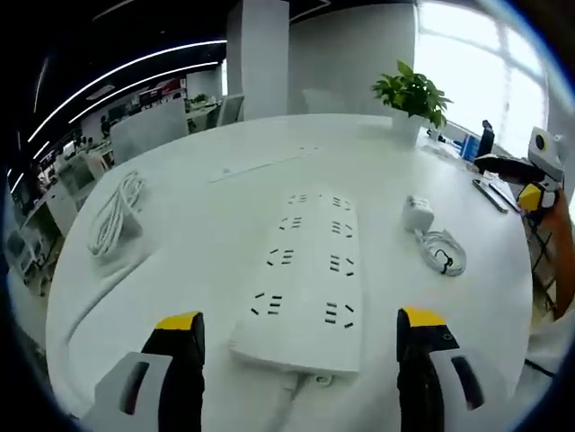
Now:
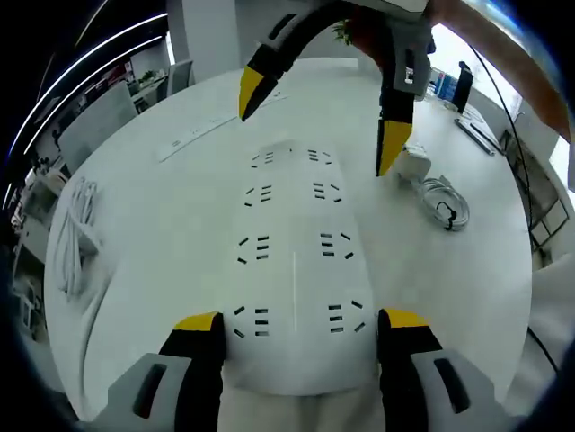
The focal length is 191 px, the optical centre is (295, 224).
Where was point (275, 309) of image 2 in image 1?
[287, 297]
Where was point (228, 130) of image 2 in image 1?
[273, 170]
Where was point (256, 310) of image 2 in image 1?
[273, 297]
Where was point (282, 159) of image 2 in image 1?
[312, 201]
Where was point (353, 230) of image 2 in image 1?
[356, 258]
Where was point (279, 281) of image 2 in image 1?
[297, 278]
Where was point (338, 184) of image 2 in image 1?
[351, 225]
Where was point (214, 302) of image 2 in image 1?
[238, 294]
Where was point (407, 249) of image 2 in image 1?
[402, 283]
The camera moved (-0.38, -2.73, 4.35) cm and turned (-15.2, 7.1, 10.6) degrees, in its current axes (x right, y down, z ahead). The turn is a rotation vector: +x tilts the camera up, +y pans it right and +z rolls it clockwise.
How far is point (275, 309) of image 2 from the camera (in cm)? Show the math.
Same point in image 1: (287, 297)
Lens distortion: too large to triangulate
Estimated depth ≈ 9.3 cm
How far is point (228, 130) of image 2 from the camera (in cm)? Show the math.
Same point in image 1: (273, 170)
Lens distortion: too large to triangulate
Estimated depth ≈ 26.6 cm
